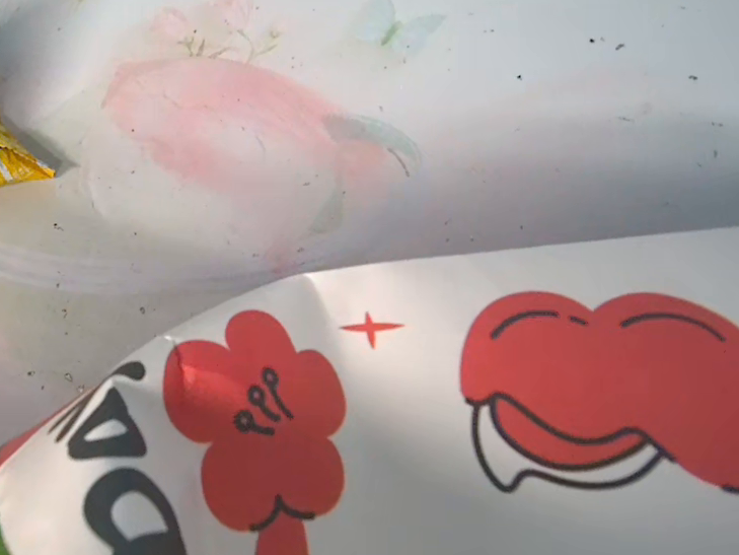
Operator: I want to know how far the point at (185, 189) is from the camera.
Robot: about 35.2 cm
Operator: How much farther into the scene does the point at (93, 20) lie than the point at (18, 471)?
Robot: about 31.5 cm
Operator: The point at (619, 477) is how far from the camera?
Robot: about 14.8 cm
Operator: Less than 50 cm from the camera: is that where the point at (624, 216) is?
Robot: yes
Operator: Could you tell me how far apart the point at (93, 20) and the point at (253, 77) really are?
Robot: about 11.4 cm
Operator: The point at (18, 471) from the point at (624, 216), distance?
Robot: about 30.3 cm
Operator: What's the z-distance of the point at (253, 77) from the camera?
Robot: about 38.3 cm
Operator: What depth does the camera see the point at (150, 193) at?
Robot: about 35.1 cm
